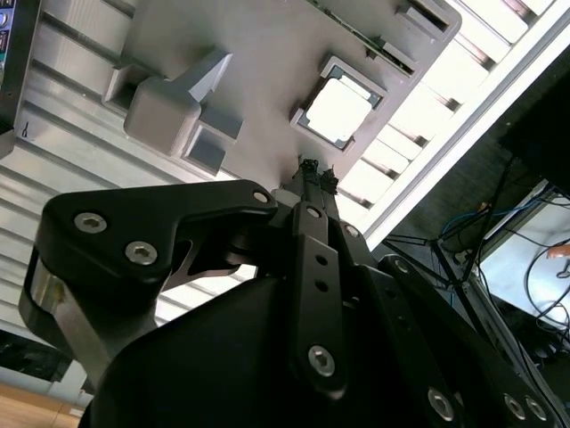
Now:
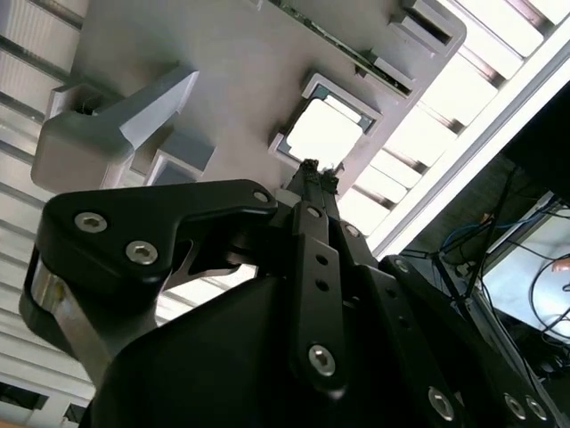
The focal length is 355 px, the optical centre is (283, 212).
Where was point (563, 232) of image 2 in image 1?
[557, 220]
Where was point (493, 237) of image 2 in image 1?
[490, 224]
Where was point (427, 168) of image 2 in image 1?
[427, 141]
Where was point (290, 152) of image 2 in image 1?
[309, 125]
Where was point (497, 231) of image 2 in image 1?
[494, 219]
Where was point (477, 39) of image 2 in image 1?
[471, 28]
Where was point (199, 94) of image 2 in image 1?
[231, 74]
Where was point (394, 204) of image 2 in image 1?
[398, 174]
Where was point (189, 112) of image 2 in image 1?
[222, 90]
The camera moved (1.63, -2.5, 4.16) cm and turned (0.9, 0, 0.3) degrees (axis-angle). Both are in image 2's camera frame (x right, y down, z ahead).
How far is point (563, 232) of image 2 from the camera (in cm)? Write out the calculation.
In image 1: (557, 220)
Lens distortion: small
Corrected for the turn = (557, 220) rotated by (-0.9, 0, -0.3) degrees = (557, 224)
Shift in y = 224 − 232 = -8 px, too small to triangulate
Estimated depth ≈ 115.5 cm
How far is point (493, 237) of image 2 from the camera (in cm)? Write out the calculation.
In image 1: (490, 224)
Lens distortion: small
Corrected for the turn = (490, 224) rotated by (-0.9, 0, -0.3) degrees = (490, 229)
Shift in y = 229 − 237 = -8 px, too small to triangulate
Estimated depth ≈ 109.0 cm
